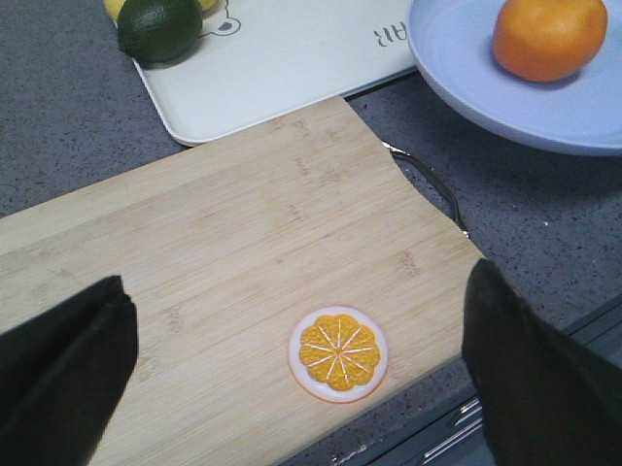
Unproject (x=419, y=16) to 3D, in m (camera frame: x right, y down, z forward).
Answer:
(0.086, -0.156, 0.382)

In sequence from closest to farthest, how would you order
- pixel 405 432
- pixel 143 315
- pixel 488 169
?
pixel 405 432, pixel 143 315, pixel 488 169

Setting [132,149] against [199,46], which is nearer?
[132,149]

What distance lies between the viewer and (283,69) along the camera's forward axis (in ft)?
1.547

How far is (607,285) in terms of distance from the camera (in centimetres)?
32.1

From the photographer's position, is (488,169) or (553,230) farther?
(488,169)

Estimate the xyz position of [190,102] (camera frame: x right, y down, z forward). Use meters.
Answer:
(-0.113, -0.102, 0.445)

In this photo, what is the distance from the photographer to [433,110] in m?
0.432

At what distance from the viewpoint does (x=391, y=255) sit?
322 mm

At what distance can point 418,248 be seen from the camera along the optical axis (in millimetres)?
325

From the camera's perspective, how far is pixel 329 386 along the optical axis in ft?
0.879

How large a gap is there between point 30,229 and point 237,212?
0.482 feet

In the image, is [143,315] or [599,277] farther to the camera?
[599,277]

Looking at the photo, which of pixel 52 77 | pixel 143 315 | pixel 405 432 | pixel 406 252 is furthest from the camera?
pixel 52 77

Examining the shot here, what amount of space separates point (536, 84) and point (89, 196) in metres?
0.357

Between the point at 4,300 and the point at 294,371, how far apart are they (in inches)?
7.64

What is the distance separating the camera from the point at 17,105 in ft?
1.488

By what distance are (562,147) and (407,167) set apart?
11.9 centimetres

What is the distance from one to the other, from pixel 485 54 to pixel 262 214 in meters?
0.227

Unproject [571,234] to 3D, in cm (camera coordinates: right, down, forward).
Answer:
(18.8, 1.7, 34.7)

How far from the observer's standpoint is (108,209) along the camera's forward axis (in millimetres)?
353

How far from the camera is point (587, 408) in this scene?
0.069m

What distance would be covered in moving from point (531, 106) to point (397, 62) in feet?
0.487
